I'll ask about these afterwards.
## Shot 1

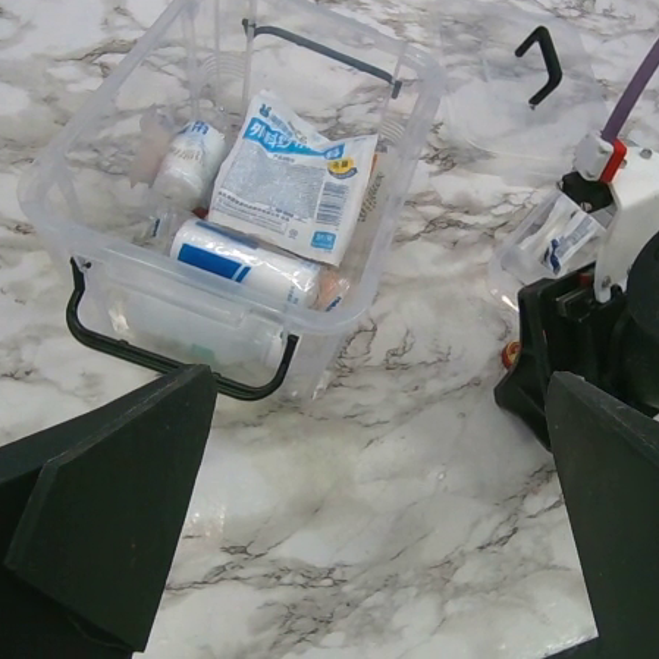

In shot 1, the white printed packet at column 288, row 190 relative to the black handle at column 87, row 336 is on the right.
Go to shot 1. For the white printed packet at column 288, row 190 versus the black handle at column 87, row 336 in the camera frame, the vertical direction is up.
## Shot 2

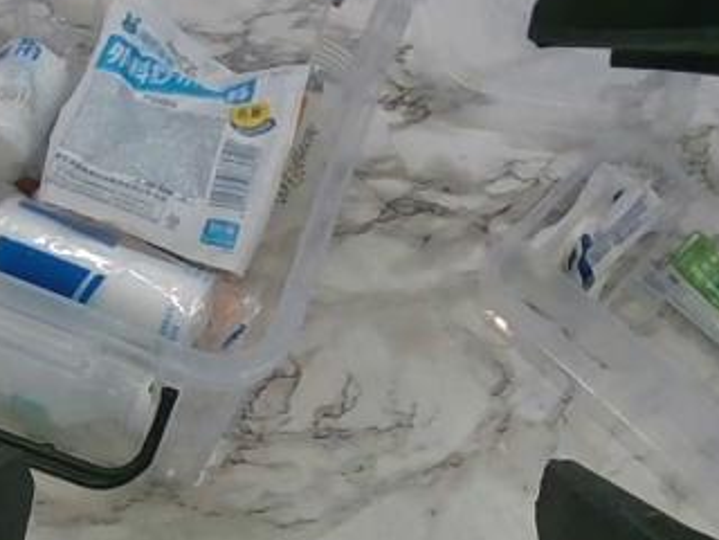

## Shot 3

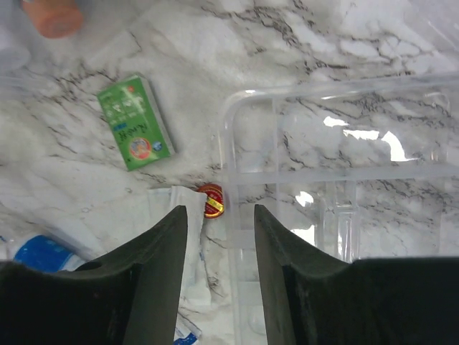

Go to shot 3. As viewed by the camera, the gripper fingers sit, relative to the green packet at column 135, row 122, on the right.
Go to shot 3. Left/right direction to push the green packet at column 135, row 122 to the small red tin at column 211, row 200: right.
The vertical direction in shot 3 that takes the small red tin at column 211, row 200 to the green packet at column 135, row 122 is up.
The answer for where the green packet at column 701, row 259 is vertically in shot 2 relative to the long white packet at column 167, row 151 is down.
